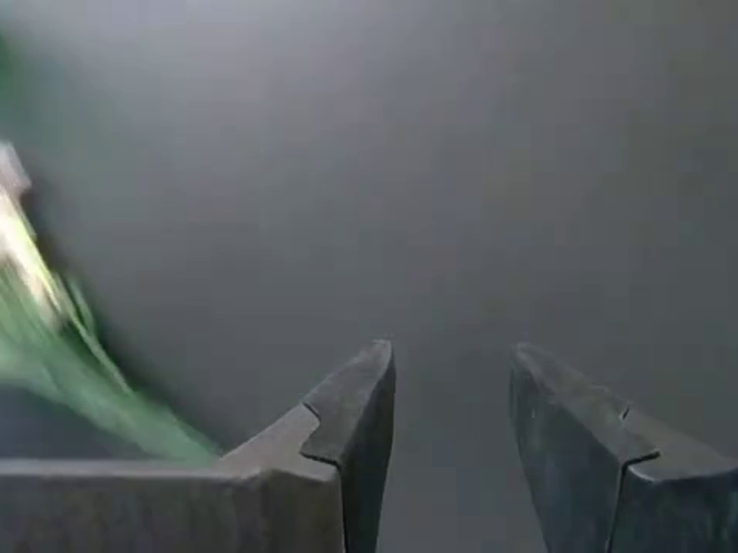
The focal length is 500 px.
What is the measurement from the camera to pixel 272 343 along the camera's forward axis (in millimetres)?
251

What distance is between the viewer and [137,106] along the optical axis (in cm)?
28.7

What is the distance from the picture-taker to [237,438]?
24.8 cm

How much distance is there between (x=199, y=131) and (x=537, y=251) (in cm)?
18.8

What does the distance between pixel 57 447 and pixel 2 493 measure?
260 mm

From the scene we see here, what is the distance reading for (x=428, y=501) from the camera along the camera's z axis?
0.740 ft

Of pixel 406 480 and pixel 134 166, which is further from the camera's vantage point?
pixel 134 166

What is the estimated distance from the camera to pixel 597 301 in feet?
0.72

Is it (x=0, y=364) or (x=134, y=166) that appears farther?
(x=134, y=166)

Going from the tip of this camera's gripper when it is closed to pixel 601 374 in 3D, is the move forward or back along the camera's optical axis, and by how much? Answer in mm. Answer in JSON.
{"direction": "forward", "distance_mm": 108}

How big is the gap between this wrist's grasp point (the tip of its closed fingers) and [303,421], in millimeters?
48

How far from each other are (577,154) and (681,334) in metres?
0.10

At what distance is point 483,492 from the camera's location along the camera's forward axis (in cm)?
22.1

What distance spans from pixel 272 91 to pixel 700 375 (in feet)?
0.82

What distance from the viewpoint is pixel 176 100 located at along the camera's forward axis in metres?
0.28

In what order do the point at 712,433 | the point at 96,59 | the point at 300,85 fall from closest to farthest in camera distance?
the point at 712,433
the point at 300,85
the point at 96,59

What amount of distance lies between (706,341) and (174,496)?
23.9 centimetres

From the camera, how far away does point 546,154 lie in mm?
235

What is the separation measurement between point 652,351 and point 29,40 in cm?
38.1

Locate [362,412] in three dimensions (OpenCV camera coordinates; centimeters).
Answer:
(-0.1, 1.9, 7.1)

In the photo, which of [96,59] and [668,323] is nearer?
[668,323]

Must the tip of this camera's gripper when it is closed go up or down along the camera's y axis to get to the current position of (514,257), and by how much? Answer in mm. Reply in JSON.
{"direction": "up", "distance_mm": 29}

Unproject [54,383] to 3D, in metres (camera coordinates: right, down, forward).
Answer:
(-0.148, 0.051, 0.246)

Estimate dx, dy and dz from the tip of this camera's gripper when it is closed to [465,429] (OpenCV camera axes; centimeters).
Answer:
(2.5, 5.0, 11.8)

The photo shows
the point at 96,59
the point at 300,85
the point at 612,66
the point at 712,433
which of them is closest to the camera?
the point at 712,433

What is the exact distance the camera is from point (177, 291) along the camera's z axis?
26.6 centimetres

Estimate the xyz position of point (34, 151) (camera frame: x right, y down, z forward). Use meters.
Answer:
(-0.188, -0.071, 0.297)
